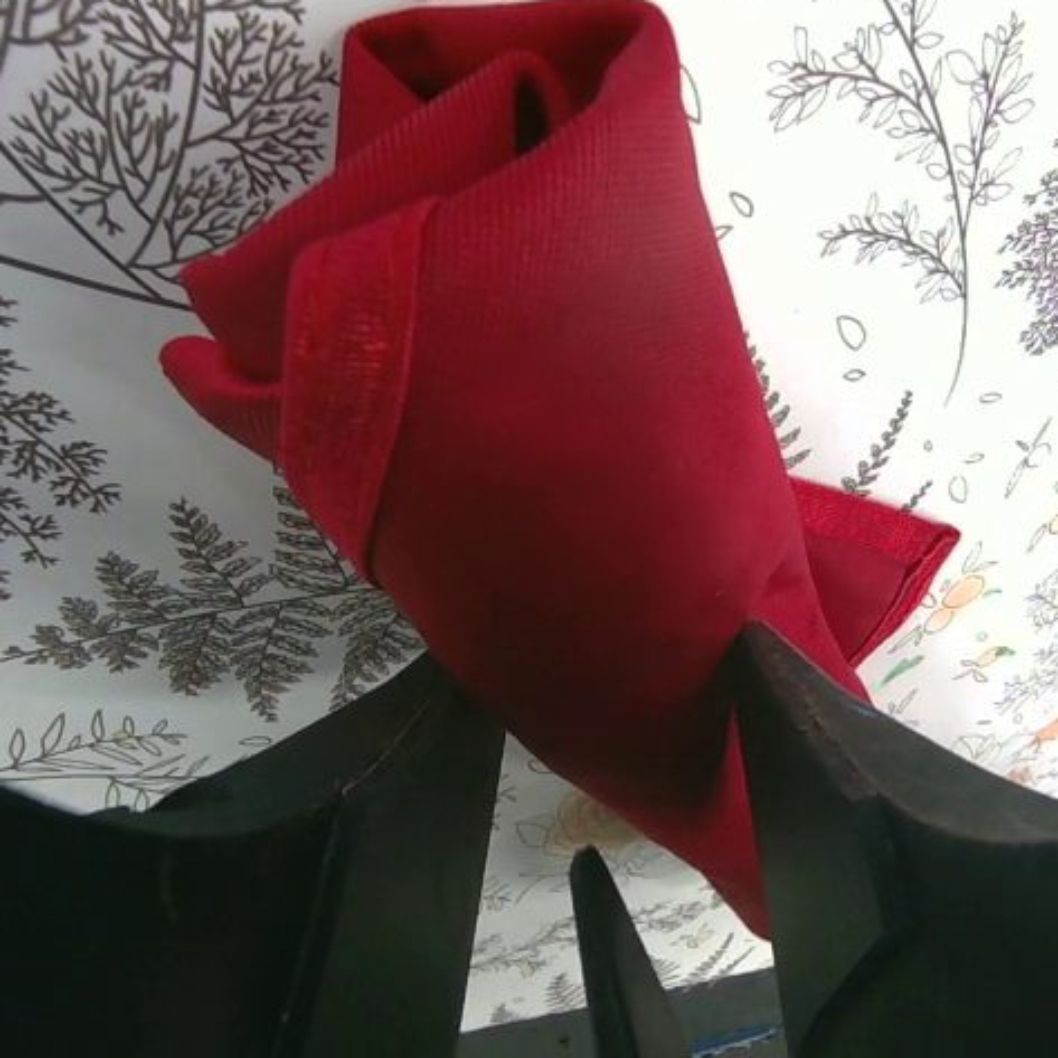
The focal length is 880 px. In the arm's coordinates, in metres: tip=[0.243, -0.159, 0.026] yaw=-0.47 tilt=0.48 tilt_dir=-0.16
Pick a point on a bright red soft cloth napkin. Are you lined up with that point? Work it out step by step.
Bright red soft cloth napkin: at (477, 341)
Going straight down, the gripper lands at: (618, 635)
Error right in the picture ≈ -0.024 m
Error up in the picture ≈ 0.073 m
Picture right, in the arm's axes = (cos(yaw), sin(yaw)) = (cos(-0.47), sin(-0.47)) = (0.892, -0.453)
Picture up, in the arm's axes = (-sin(yaw), cos(yaw)) = (0.453, 0.892)
Move = error right × picture right + error up × picture up = -0.024 × (0.892, -0.453) + 0.073 × (0.453, 0.892) = (0.012, 0.076) m
New position = tip + move = (0.243, -0.159) + (0.012, 0.076) = (0.255, -0.083) m
Length of the move = √(0.012² + 0.076²) = 0.077 m
Lined up (within 0.02 m)? 0.077 ≥ 0.02, so no
